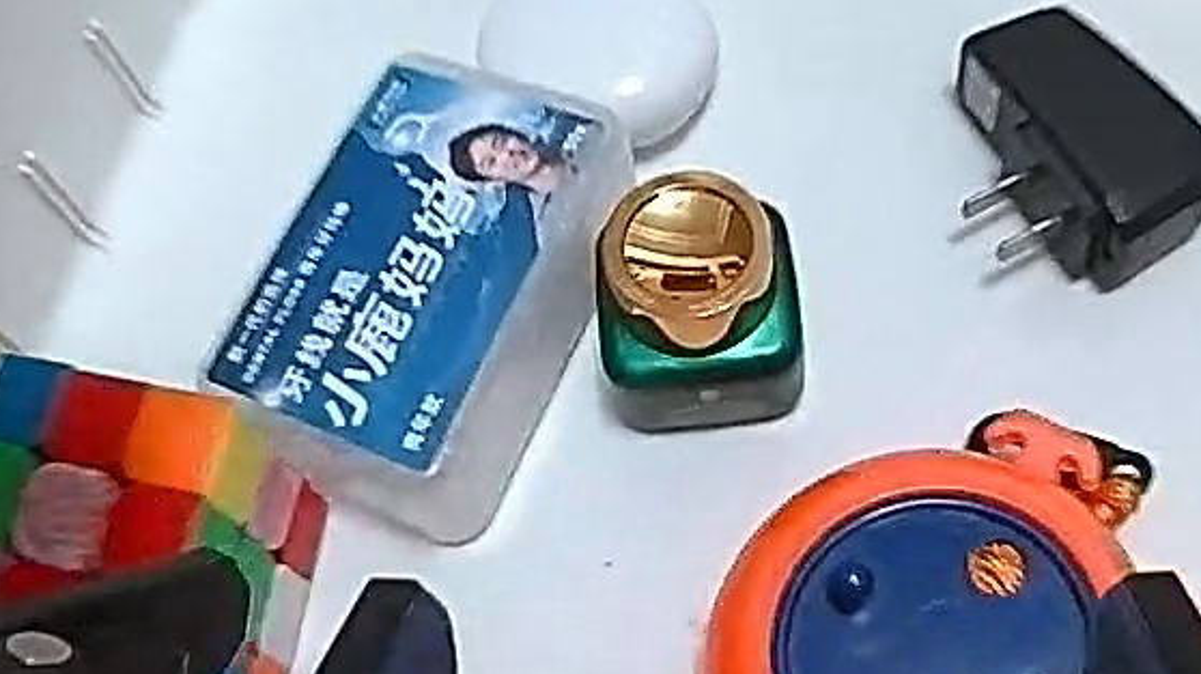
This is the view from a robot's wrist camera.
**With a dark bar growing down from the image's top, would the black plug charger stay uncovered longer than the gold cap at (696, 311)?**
no

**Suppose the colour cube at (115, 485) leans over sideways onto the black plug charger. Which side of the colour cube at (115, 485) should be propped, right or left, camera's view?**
right

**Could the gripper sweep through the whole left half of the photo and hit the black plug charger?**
no

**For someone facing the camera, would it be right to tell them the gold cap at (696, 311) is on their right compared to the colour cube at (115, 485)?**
no

